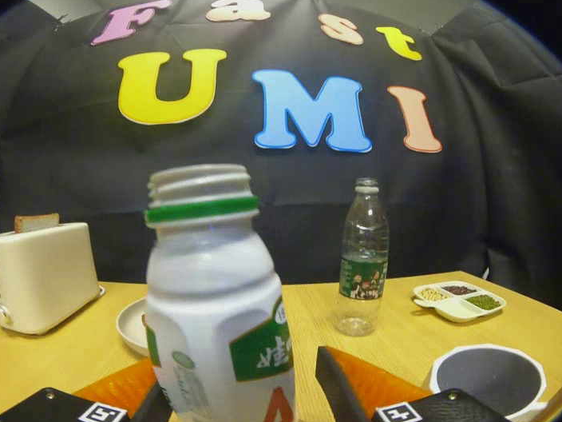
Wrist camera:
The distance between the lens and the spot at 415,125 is 78.0 centimeters.
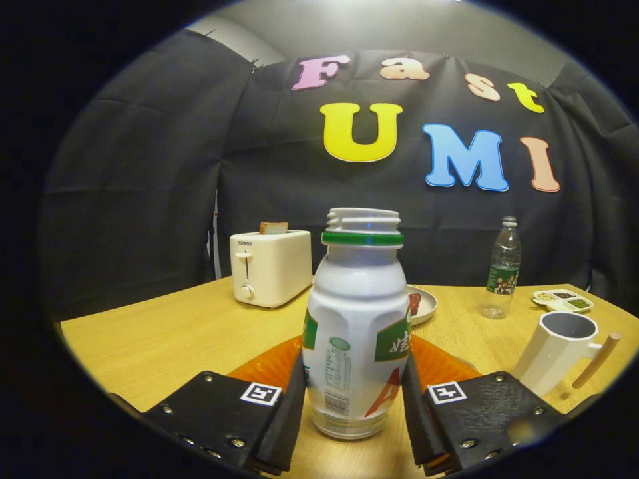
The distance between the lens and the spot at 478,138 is 59.8 centimeters.
